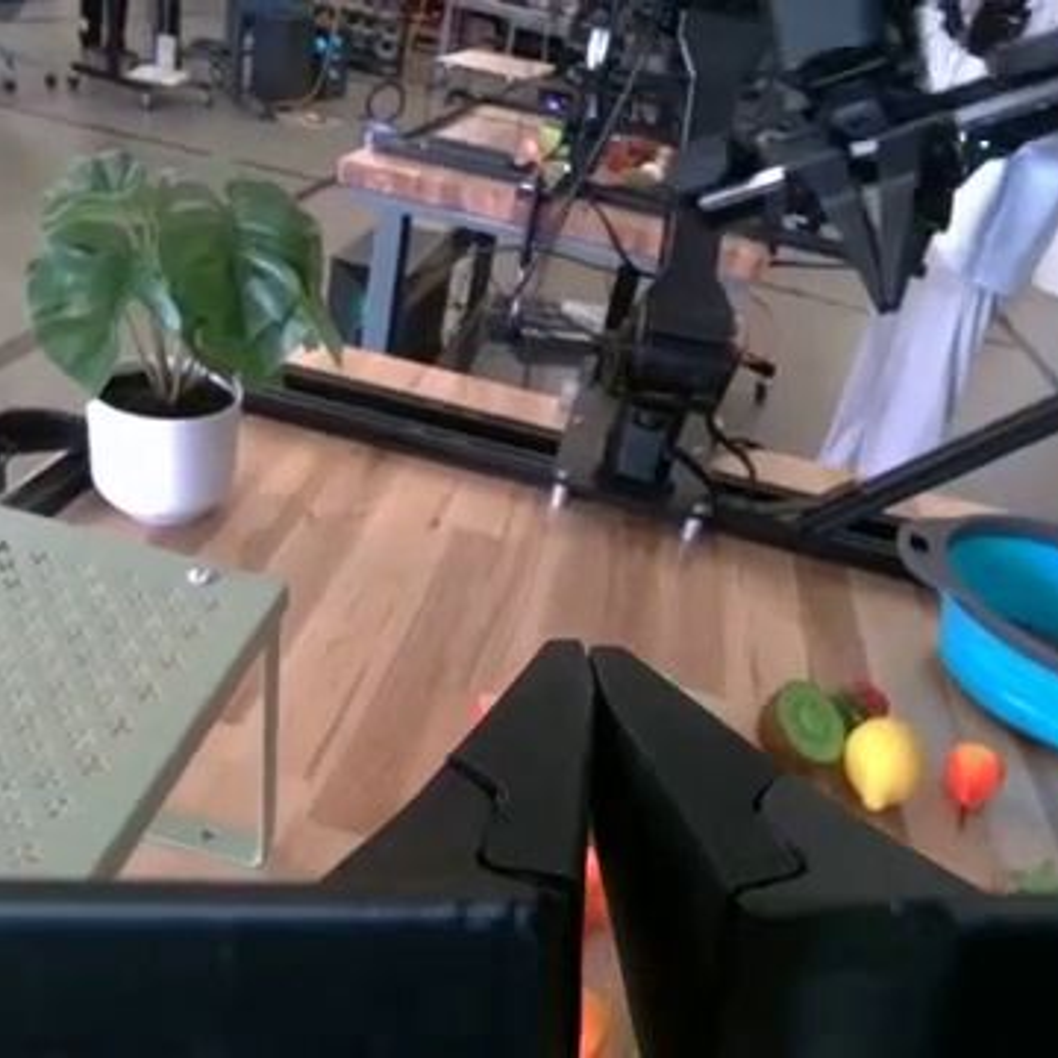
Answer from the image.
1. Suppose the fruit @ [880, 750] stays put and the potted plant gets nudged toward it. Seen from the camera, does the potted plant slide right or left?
right
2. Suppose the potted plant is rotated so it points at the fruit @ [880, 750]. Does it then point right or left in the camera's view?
right
